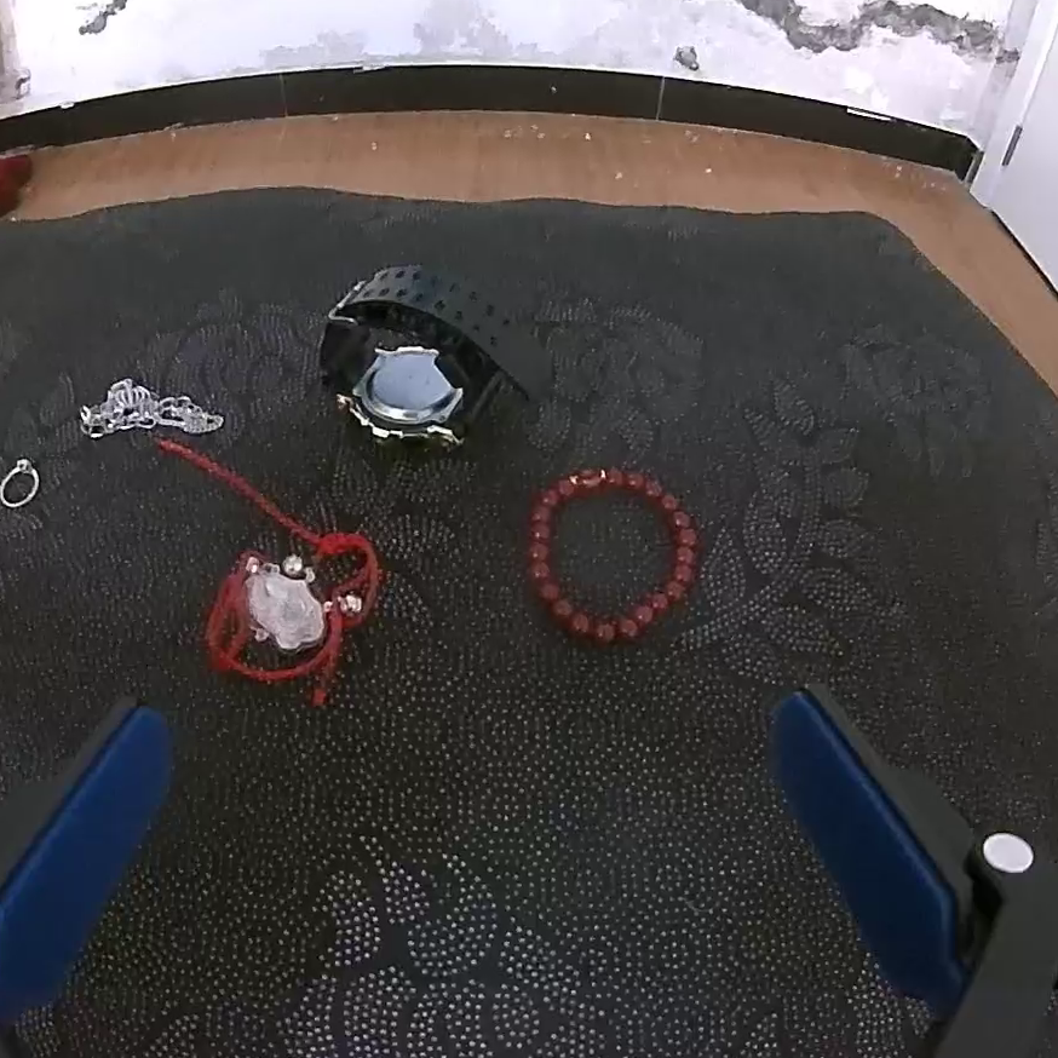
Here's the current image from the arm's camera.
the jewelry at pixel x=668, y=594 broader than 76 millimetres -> no
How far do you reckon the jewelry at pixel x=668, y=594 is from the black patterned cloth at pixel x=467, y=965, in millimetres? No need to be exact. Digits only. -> 134
